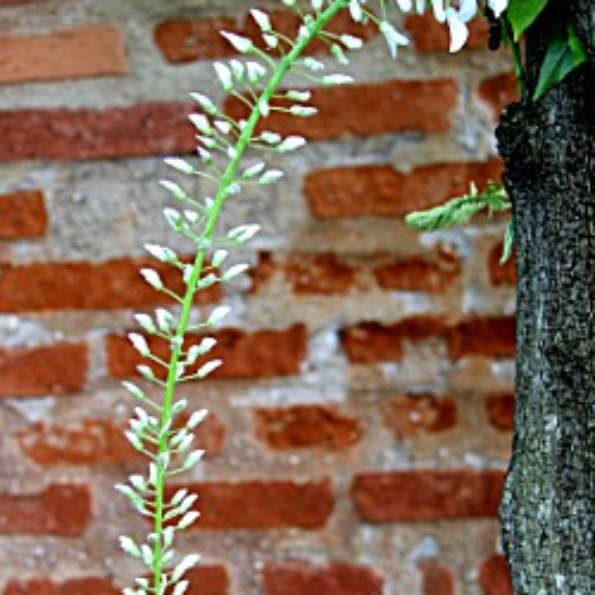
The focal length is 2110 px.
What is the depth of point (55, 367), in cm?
222.5
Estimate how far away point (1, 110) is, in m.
2.230
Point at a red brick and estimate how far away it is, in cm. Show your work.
Location: (370, 110)
Edge pixels: (227, 113), (455, 101)
Span in pixels = sqrt((455 - 227)^2 + (113 - 101)^2) = 228 px
Actual span ≈ 23.7 cm
Distance = focal length * actual span / span in pixels = 2110 * 23.7 / 228 = 219.3 cm
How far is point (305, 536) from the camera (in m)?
2.204
